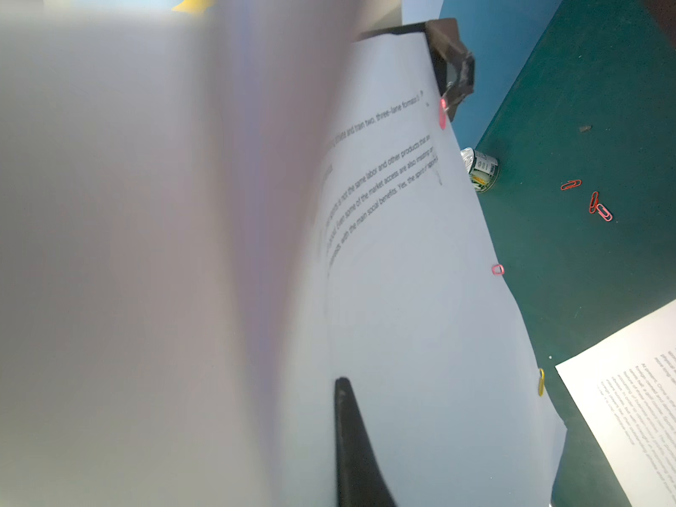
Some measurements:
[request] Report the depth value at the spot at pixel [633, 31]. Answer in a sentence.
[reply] The spot at pixel [633, 31] sits about 0.396 m away.
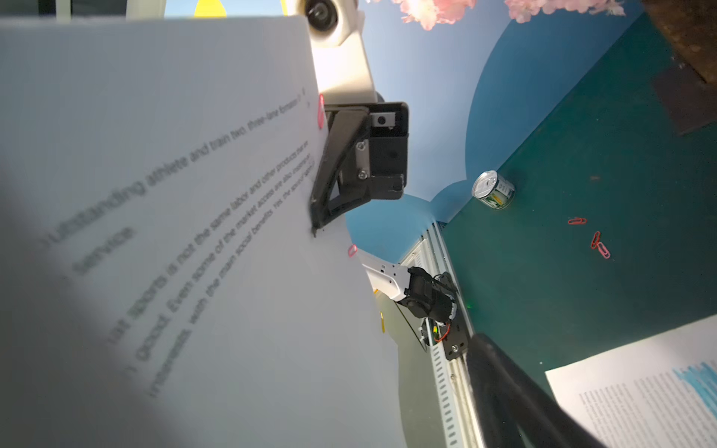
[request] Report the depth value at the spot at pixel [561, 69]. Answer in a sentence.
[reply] The spot at pixel [561, 69] sits about 0.602 m away.
